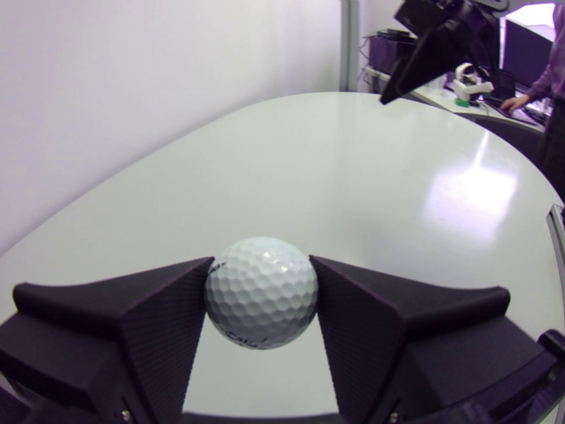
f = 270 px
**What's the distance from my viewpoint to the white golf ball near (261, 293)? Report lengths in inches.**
4.1 in

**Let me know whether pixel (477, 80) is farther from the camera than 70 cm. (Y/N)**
Y

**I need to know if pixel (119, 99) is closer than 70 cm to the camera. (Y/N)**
Y

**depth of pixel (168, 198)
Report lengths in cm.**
42.6 cm

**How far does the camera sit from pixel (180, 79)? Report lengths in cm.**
56.3 cm

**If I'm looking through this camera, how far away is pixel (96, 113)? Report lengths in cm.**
41.5 cm

